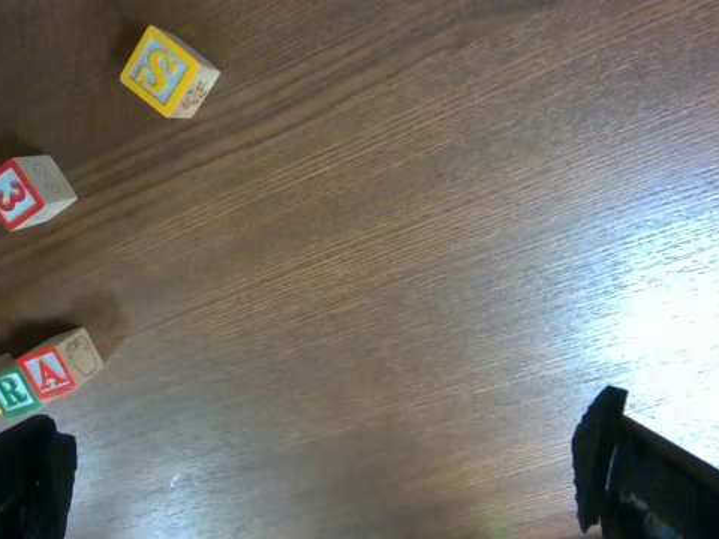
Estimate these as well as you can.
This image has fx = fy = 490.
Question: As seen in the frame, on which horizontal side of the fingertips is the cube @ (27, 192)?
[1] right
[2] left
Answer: [2]

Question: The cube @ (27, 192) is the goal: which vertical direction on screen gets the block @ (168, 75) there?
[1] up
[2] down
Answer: [2]

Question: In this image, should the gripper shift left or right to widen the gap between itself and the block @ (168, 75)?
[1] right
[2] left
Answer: [1]

